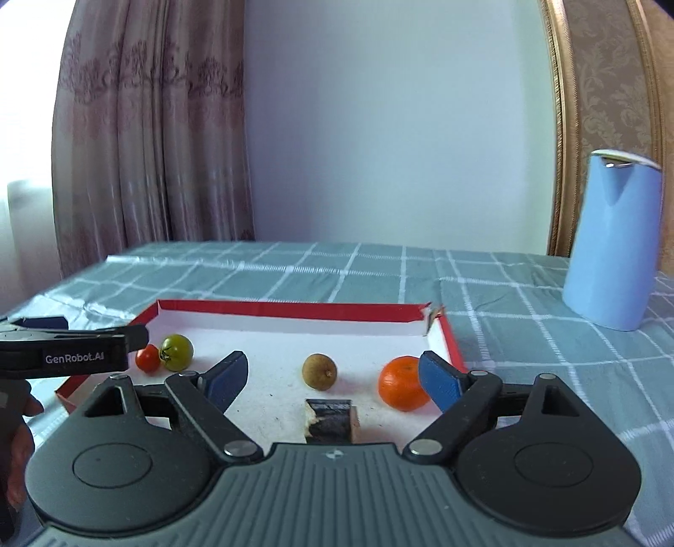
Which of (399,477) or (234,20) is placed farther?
(234,20)

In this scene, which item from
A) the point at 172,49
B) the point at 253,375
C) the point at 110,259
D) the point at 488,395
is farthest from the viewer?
the point at 172,49

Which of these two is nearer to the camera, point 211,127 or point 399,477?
point 399,477

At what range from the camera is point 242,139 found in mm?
1277

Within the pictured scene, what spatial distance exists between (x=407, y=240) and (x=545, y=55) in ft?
2.845

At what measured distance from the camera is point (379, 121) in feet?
3.374

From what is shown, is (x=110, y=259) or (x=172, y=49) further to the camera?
(x=172, y=49)

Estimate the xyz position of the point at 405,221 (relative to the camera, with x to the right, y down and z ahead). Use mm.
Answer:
(260, -219, 1120)

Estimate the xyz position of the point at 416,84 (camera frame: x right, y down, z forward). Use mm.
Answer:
(284, -684, 916)

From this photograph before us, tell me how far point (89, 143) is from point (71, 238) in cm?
32.6

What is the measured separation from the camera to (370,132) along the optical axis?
105.9cm

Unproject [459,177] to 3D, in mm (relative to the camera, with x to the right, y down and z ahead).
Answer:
(426, -353, 973)

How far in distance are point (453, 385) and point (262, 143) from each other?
1.381 m

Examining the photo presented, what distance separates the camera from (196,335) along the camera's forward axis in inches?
12.90

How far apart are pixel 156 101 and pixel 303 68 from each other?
59.3cm

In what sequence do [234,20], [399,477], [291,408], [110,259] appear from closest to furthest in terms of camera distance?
1. [399,477]
2. [291,408]
3. [110,259]
4. [234,20]

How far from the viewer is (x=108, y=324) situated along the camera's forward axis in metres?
0.347

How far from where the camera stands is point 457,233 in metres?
1.044

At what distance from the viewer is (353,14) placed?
890 millimetres

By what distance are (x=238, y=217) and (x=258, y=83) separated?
0.633 metres

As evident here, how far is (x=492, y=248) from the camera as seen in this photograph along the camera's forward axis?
999 millimetres

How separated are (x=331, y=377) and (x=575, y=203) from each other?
2.958 feet

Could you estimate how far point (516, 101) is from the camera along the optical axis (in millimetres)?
773
